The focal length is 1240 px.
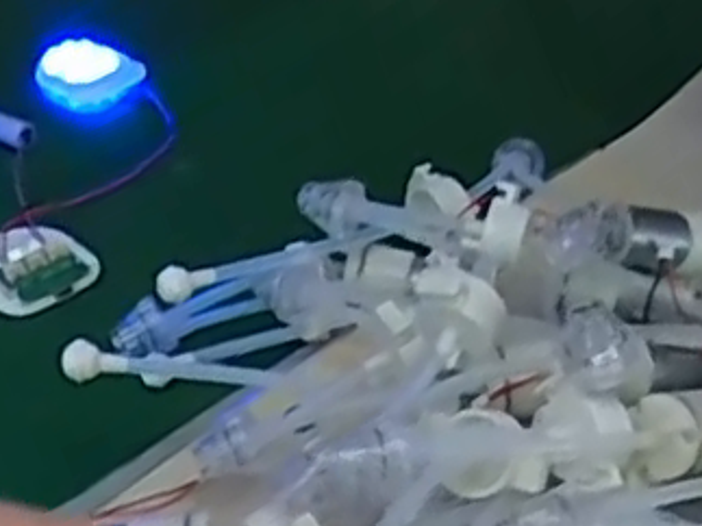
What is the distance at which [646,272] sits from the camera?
0.477 m

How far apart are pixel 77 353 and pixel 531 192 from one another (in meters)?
0.217

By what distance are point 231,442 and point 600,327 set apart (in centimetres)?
14.6

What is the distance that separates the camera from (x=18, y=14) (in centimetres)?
76.4

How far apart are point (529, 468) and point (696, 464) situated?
0.170ft

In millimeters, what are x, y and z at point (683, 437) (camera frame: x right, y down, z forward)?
(102, 54, 372)

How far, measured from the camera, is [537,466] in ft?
1.232

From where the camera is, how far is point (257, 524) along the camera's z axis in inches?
15.55

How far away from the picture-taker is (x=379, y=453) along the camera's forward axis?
0.350 m

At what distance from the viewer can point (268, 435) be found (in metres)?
0.441

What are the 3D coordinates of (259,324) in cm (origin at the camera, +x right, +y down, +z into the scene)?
(-3.7, 2.6, 52.1)

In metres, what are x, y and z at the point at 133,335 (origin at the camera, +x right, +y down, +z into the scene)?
(-0.091, 0.031, 0.534)

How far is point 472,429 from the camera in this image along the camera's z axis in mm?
381

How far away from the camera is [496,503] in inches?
14.88

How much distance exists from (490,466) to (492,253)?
0.119 m

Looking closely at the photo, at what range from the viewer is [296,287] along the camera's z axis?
1.673ft
